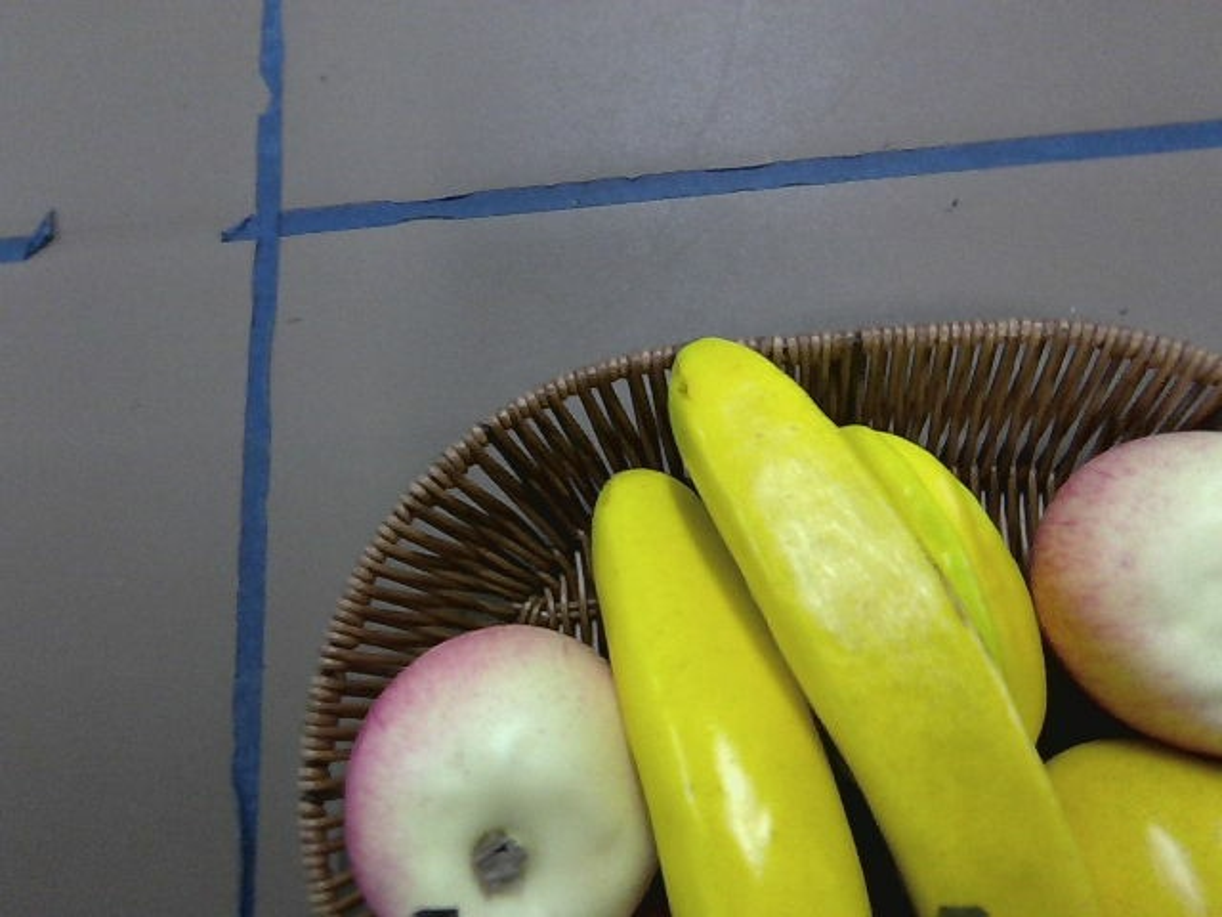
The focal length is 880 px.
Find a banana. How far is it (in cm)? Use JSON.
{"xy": [753, 835], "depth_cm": 17.5}
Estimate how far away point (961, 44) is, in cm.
31.0
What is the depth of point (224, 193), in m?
0.327
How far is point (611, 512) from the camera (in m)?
0.234
